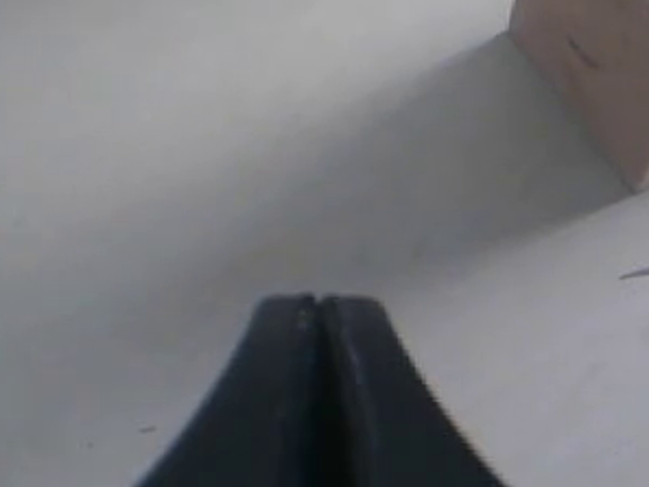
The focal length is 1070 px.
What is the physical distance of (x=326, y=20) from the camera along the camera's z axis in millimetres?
401

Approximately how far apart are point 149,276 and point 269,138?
6.5cm

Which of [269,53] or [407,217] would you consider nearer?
[407,217]

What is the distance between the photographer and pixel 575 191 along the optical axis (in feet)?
1.22

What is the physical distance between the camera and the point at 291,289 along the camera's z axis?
1.172 ft

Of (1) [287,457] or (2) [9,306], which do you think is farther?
(2) [9,306]

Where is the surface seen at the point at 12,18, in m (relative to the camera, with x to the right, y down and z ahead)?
(-0.118, -0.085, 0.400)

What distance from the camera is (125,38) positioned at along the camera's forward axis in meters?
0.40

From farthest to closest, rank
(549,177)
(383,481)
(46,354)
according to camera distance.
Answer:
1. (549,177)
2. (46,354)
3. (383,481)

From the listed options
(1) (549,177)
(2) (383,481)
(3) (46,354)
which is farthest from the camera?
(1) (549,177)

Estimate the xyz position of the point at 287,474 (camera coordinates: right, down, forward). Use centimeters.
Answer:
(-0.3, 1.7, 8.5)

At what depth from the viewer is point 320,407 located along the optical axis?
0.327 feet

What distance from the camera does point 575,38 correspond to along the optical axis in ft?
1.17

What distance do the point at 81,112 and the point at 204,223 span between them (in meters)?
0.06

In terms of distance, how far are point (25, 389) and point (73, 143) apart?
0.287ft

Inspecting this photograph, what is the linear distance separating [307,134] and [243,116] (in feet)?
0.08

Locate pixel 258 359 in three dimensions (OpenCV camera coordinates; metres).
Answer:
(-0.006, 0.011, 0.102)

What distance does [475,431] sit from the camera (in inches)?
13.36

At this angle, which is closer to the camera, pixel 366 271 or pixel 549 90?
pixel 366 271

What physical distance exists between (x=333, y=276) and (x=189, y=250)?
0.160ft

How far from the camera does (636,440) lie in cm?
33.9

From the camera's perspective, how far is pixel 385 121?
383 millimetres

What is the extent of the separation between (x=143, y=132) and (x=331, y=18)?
0.276 feet
